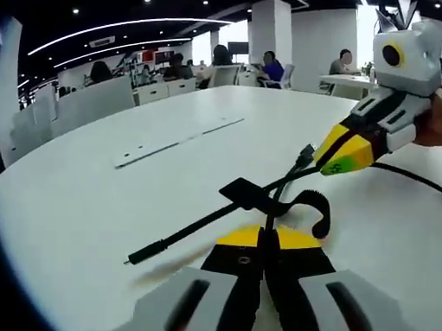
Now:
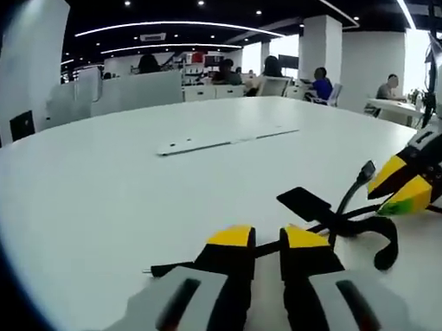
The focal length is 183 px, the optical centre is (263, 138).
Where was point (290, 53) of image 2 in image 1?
[239, 39]
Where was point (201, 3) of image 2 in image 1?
[147, 0]
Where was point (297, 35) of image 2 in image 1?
[245, 21]
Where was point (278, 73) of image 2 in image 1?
[229, 61]
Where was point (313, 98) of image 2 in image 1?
[265, 81]
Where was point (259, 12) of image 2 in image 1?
[205, 2]
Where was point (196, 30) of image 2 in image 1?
[145, 28]
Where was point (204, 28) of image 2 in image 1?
[152, 25]
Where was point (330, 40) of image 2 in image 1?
[279, 22]
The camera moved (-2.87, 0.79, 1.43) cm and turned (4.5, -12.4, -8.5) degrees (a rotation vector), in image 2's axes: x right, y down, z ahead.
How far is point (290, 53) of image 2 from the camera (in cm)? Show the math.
Match in image 1: (239, 39)
Lens distortion: too large to triangulate
Depth ≈ 579.2 cm
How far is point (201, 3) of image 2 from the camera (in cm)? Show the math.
Match in image 1: (147, 0)
Lens distortion: too large to triangulate
Depth ≈ 308.1 cm
